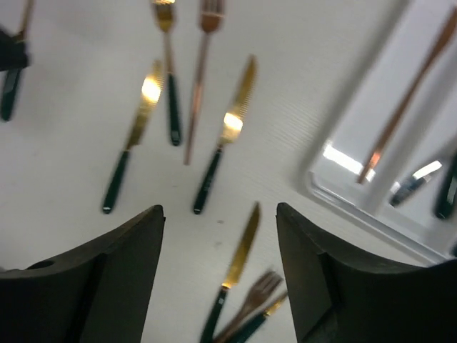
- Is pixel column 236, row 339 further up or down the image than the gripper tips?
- Pixel column 236, row 339 is further down in the image.
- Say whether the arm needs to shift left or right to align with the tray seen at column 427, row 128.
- Right, judging by the image.
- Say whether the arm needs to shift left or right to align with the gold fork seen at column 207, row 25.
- Left, judging by the image.
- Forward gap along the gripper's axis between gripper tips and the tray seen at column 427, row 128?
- 154 millimeters in the pointing direction.
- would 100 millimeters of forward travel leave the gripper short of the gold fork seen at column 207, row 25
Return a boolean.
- true
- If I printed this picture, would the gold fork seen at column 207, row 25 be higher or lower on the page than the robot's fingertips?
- The gold fork seen at column 207, row 25 is higher in the picture.
